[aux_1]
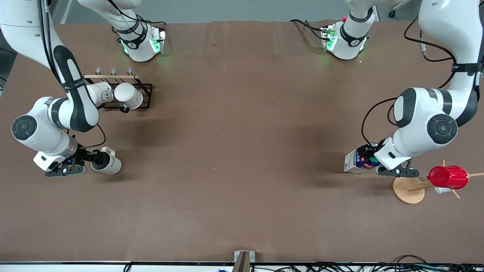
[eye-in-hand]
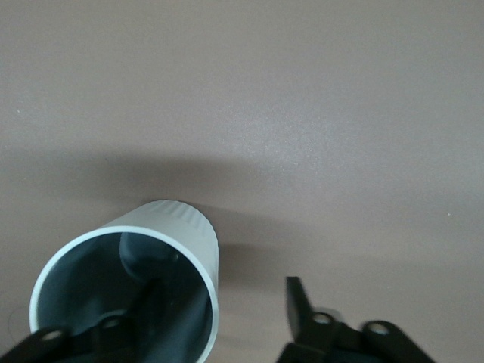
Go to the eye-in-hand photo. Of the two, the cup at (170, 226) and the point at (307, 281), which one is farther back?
the point at (307, 281)

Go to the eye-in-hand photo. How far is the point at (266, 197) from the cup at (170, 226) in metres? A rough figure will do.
0.09 m

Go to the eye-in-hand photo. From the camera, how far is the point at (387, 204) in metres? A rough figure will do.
0.22 m

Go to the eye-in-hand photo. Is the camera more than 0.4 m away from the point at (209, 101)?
no

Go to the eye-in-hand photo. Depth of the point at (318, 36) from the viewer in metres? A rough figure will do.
0.21 m

